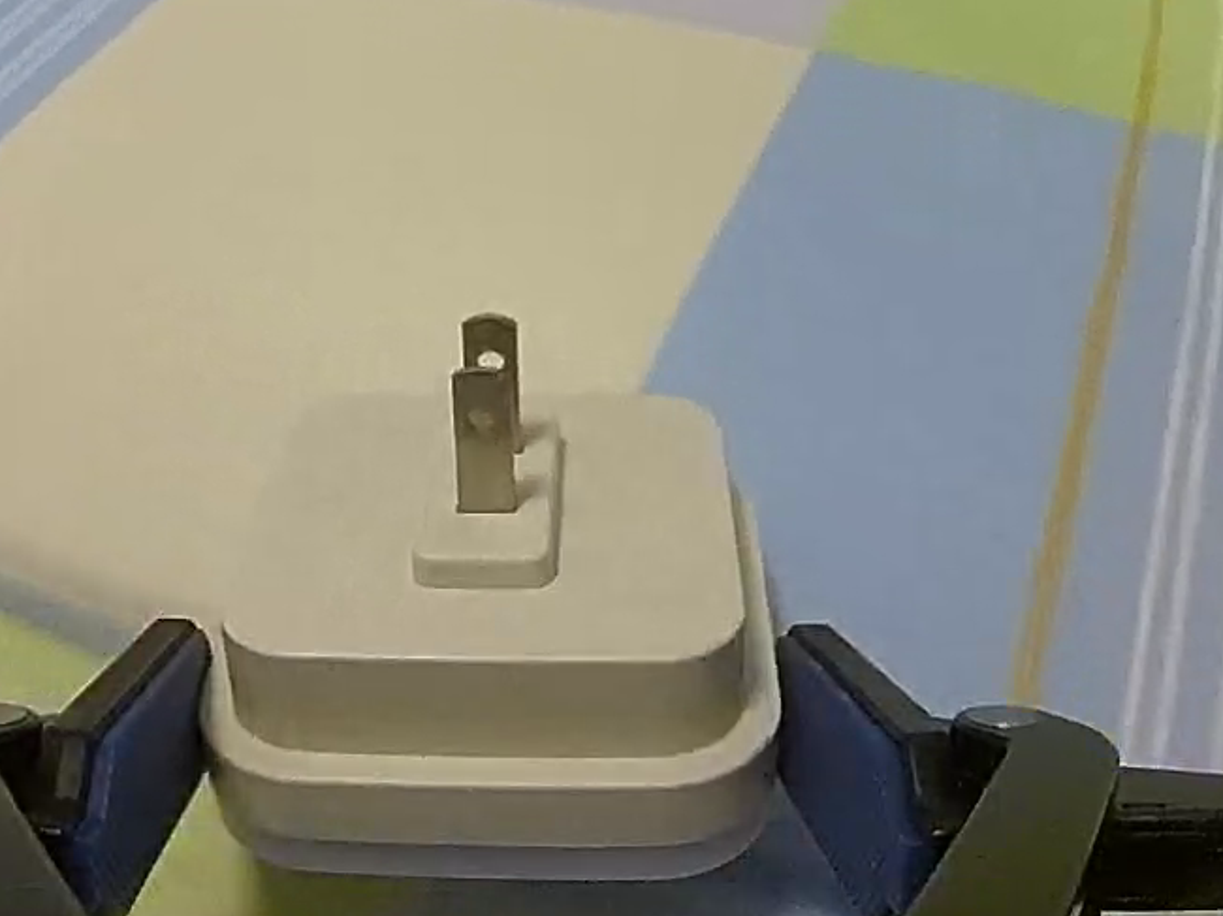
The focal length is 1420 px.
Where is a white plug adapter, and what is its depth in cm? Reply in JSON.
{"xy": [499, 638], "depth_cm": 12.0}
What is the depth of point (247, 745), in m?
0.12
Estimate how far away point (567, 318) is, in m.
0.24
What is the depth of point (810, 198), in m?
0.26
